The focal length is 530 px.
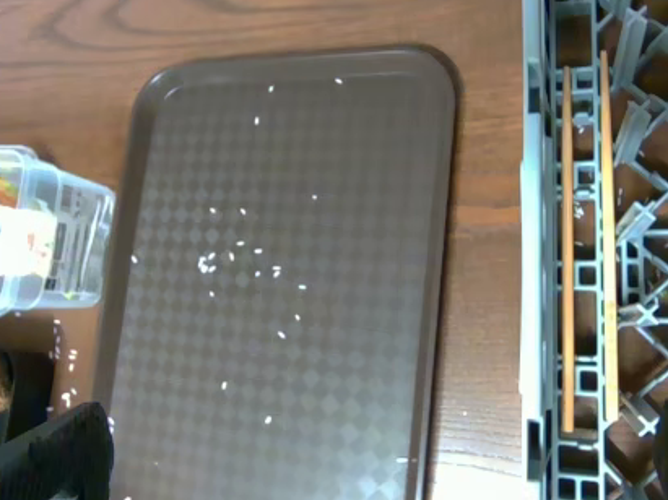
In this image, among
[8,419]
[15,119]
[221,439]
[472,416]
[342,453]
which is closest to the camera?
[472,416]

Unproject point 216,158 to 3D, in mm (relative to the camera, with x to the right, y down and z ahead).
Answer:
(-100, -80, 472)

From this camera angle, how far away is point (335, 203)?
42.0 cm

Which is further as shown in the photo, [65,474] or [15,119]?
[15,119]

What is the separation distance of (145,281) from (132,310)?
2.8cm

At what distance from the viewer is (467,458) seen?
1.165ft

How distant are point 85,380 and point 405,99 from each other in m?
0.376

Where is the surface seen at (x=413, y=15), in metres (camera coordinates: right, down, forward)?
(0.064, -0.189, 0.419)

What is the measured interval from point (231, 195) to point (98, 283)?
15.0 cm

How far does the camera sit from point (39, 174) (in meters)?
0.436

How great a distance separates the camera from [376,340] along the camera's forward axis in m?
0.390

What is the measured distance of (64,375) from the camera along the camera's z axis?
20.06 inches

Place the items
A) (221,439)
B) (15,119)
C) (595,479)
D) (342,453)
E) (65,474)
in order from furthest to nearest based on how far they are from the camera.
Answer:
(15,119), (221,439), (342,453), (595,479), (65,474)

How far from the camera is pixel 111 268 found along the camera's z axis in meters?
0.497

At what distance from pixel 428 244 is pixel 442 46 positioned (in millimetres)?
157

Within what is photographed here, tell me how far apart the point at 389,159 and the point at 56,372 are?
367 millimetres

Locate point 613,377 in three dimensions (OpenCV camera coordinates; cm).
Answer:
(16.8, 7.7, 30.1)

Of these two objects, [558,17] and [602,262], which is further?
[558,17]

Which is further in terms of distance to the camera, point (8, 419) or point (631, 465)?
point (8, 419)

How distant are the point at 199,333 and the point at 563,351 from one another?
0.289m

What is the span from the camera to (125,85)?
0.533 m

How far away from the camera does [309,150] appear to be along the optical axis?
0.436 meters

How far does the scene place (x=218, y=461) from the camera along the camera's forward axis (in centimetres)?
43.0
